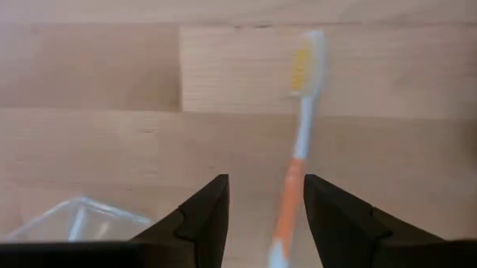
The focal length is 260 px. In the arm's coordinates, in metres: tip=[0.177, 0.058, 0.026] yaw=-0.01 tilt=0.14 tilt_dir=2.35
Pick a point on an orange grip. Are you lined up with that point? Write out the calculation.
Orange grip: pixel (289, 195)
Spot straight below the gripper: (271, 156)
Offset right in the image ≈ 0.011 m
Offset up in the image ≈ -0.023 m
Image right, in the arm's axes = (cos(yaw), sin(yaw)) = (cos(-0.01), sin(-0.01)) = (1.000, -0.010)
Image up, in the arm's axes = (-sin(yaw), cos(yaw)) = (0.010, 1.000)
Move = offset right × image right + offset up × image up = 0.011 × (1.000, -0.010) + (-0.023) × (0.010, 1.000) = (0.011, -0.023) m
New position = tip + move = (0.177, 0.058) + (0.011, -0.023) = (0.188, 0.035) m
Distance to move = √(0.011² + (-0.023)²) = 0.025 m
Lined up (within 0.02 m)? 0.025 ≥ 0.02, so no
